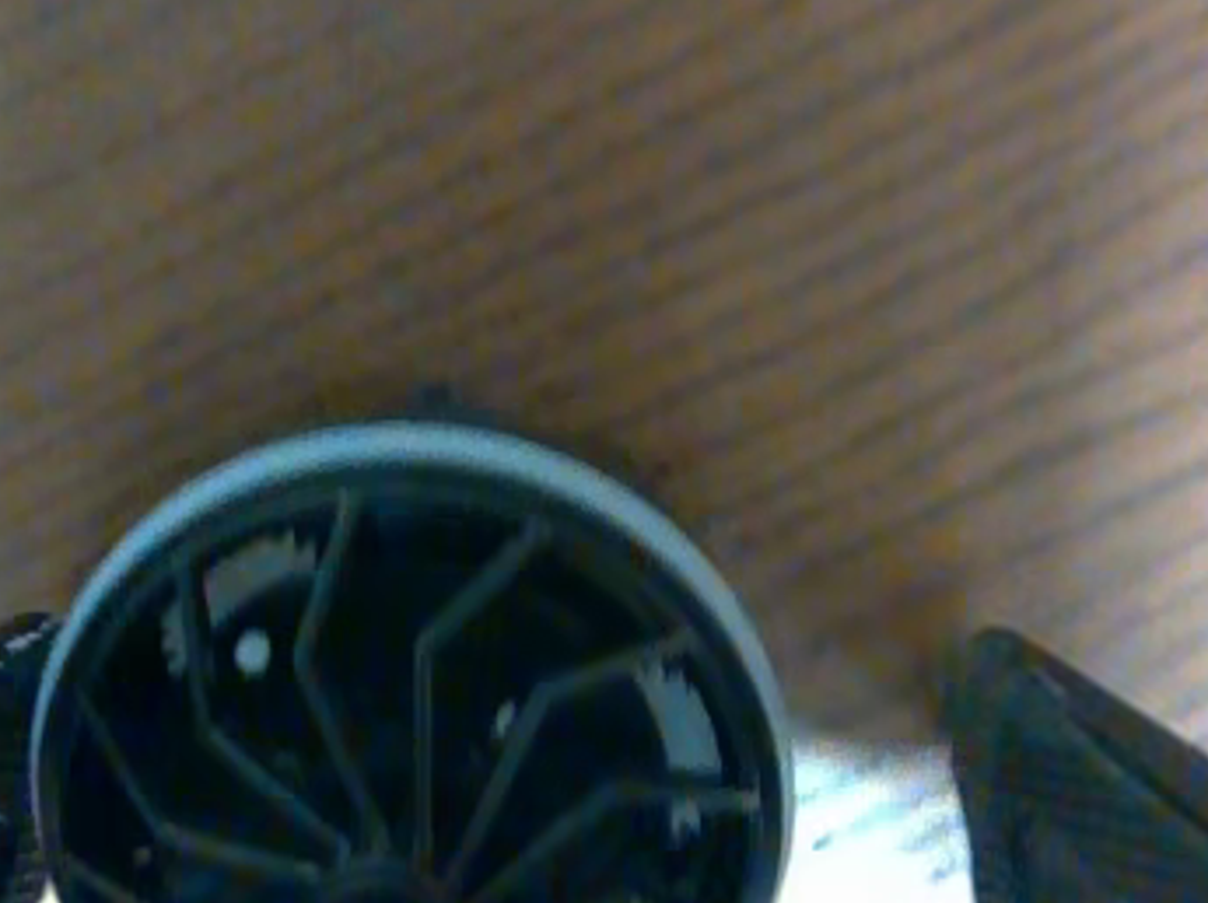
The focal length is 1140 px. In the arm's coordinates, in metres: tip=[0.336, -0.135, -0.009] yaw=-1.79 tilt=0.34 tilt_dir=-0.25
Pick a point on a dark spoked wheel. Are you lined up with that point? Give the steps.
Dark spoked wheel: at (414, 712)
Spot straight below the gripper: (505, 716)
Error right in the picture ~ -0.006 m
Error up in the picture ~ 0.010 m
Picture right, in the arm's axes = (cos(yaw), sin(yaw)) = (cos(-1.79), sin(-1.79)) = (-0.217, -0.976)
Picture up, in the arm's axes = (-sin(yaw), cos(yaw)) = (0.976, -0.217)
Move = error right * picture right + error up * picture up = -0.006 * (-0.217, -0.976) + 0.010 * (0.976, -0.217) = (0.011, 0.004) m
New position = tip + move = (0.336, -0.135) + (0.011, 0.004) = (0.347, -0.131) m
Distance to move = sqrt(0.011**2 + 0.004**2) = 0.012 m
Lined up (within 0.02 m)? 0.012 < 0.02, so yes
